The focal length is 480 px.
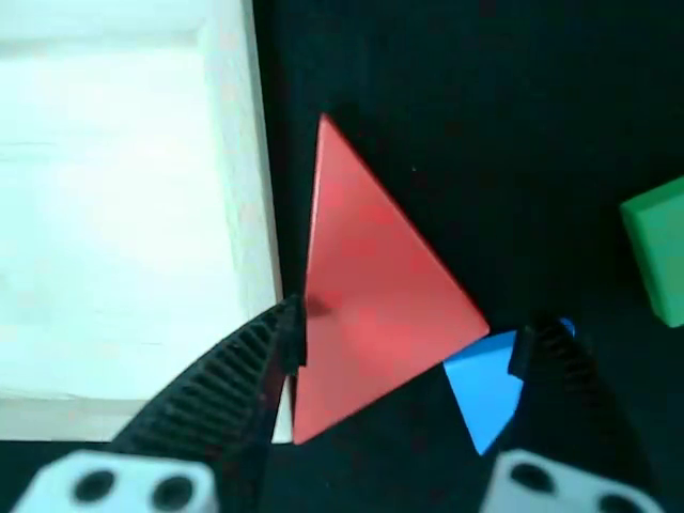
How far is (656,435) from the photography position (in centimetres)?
14.8

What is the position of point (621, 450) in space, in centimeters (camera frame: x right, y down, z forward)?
(4.7, 3.3, 8.0)

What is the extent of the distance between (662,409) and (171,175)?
15.5 centimetres

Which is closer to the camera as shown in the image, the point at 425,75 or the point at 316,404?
the point at 425,75

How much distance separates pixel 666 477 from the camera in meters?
0.15

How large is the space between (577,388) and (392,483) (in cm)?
8.9

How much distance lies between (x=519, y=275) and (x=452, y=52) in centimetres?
5.9

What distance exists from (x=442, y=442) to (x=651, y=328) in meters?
0.07

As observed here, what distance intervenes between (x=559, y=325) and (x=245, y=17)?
100 mm

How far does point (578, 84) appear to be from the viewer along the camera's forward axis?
0.357ft

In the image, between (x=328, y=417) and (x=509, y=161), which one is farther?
(x=328, y=417)

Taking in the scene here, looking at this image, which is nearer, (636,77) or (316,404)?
(636,77)

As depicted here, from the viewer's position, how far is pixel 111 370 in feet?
0.48

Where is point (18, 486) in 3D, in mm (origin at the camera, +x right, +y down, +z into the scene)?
(-113, 84, 171)

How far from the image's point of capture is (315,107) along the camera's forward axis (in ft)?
0.37

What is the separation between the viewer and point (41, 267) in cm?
13.4

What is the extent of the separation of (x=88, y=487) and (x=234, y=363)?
3.5 centimetres

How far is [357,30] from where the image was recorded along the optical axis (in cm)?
10.6

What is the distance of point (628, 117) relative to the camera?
11.1 centimetres

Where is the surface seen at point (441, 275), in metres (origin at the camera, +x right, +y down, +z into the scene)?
(0.027, 0.007, 0.125)

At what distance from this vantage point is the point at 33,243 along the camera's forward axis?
131mm
